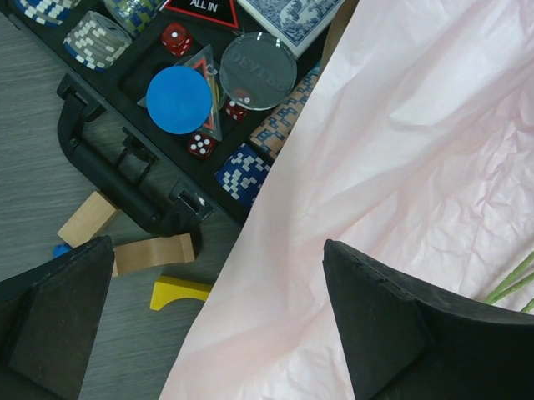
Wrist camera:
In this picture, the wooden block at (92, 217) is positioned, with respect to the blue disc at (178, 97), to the left.
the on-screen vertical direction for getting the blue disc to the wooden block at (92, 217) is down
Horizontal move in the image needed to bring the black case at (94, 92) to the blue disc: right.
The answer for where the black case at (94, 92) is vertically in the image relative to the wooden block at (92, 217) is up.
